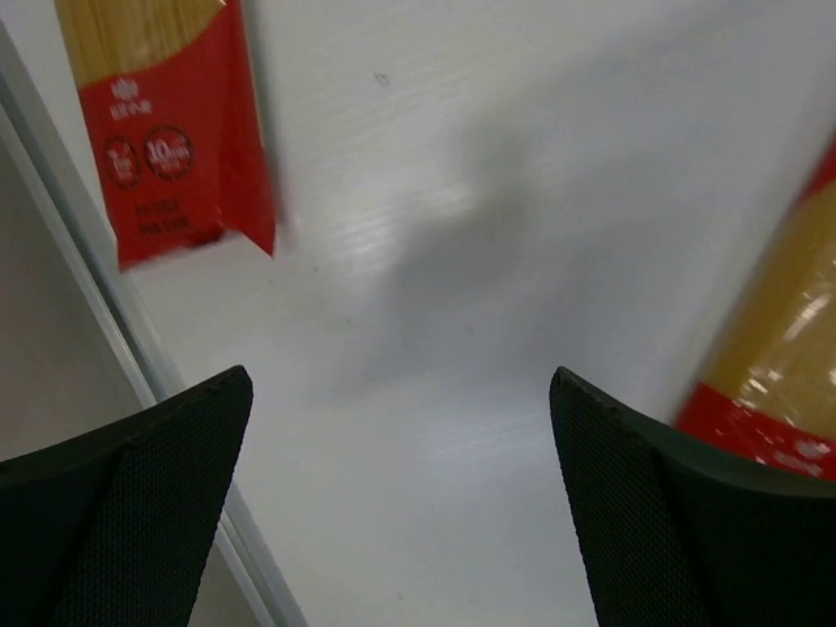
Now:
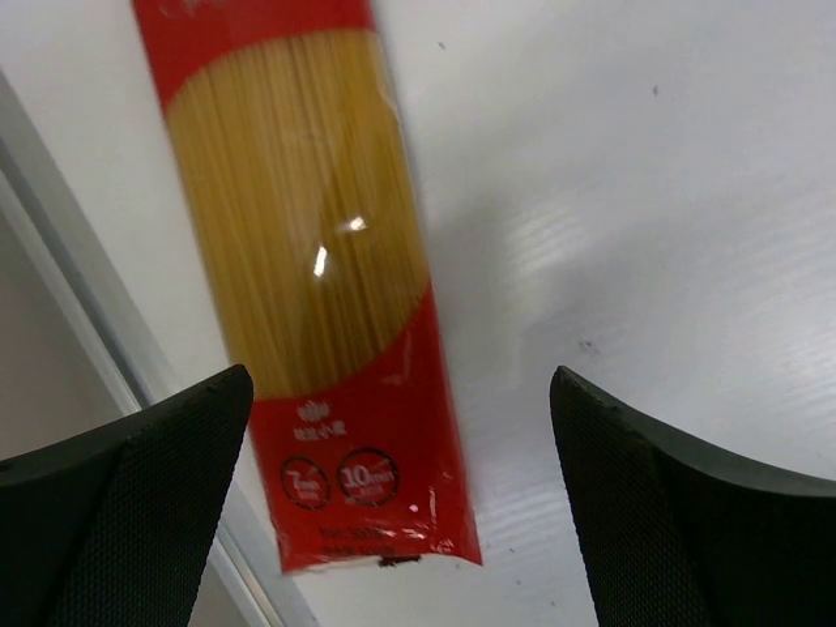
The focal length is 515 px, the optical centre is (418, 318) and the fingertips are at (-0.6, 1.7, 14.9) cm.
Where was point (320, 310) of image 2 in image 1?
out of view
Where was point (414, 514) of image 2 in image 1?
[206, 189]
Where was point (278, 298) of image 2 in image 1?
out of view
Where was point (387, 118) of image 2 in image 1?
out of view
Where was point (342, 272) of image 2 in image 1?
out of view
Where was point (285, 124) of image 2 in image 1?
out of view
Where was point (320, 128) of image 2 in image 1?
out of view
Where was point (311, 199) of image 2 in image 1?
out of view
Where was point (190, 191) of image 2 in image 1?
out of view
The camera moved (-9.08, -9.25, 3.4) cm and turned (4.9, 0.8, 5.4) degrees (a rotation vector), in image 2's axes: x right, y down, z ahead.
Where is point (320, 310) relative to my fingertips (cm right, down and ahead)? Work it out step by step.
Same point in image 1: out of view, so can't triangulate
Depth by eye ≈ 16.7 cm
Right of the camera = (x - centre x) * depth / focal length = (320 - 418) * 16.7 / 515 = -3.2 cm
Down from the camera = (y - centre y) * depth / focal length = (310 - 318) * 16.7 / 515 = -0.3 cm
From the fingertips = (right, down, depth) - fingertips = (-3.2, -0.3, 16.7) - (-0.6, 1.7, 14.9) = (-2.6, -2.0, 1.8) cm
Between the fingers? no
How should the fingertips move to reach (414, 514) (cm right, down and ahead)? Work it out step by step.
Same point in image 1: (206, 189)
Lens distortion: small
Without the rotation = (206, 189) rotated by (-4.9, -0.8, -5.4) degrees = (192, 255)
Shift in y = 255 - 514 = -259 px
Pixels from centre = 255 - 318 = -63 px
Depth = (focal length * move down - pixels from centre * move ahead) / shift = (515 * (-9.25) - (-63) * 3.4) / (-259) = (-4763.75 - (-214.2)) / (-259) = -4549.55 / (-259) = 17.6 cm
Right of the camera = (x - centre x) * depth / focal length = (414 - 418) * 17.6 / 515 = -0.1 cm
Down from the camera = (y - centre y) * depth / focal length = (514 - 318) * 17.6 / 515 = 6.7 cm
From the fingertips = (right, down, depth) - fingertips = (-0.1, 6.7, 17.6) - (-0.6, 1.7, 14.9) = (0.5, 5.0, 2.7) cm
Between the fingers? no
